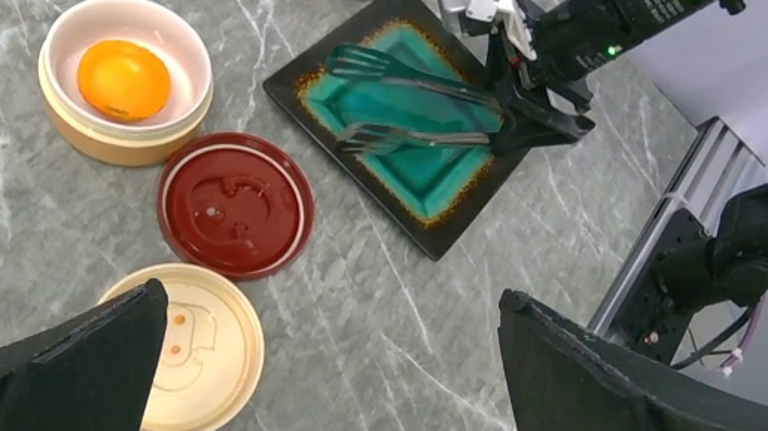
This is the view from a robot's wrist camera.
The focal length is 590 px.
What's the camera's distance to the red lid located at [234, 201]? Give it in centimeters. 45.1 centimeters
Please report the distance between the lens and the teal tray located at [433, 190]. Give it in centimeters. 52.1 centimeters
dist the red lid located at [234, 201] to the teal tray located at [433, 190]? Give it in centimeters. 17.9 centimeters
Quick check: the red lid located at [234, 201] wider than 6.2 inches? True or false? false
